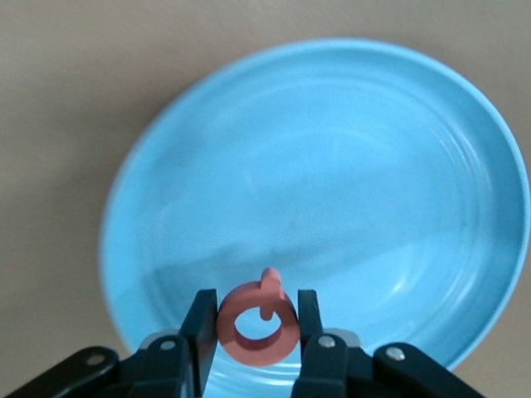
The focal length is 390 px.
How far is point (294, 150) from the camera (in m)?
0.179
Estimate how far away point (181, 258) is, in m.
0.187
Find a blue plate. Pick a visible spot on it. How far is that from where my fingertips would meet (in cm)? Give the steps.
Where the fingertips would meet: at (256, 311), depth ≈ 16.4 cm
Blue plate: at (346, 164), depth ≈ 18.5 cm
Forward = object depth - fingertip depth = 18.5 - 16.4 = 2.1 cm
Right of the fingertips ≈ 4.1 cm
Down from the fingertips ≈ -6.2 cm
Total distance = √(forward² + right² + down²) = √(2.1² + 4.1² + (-6.2)²) = 7.7 cm
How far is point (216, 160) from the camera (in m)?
0.175
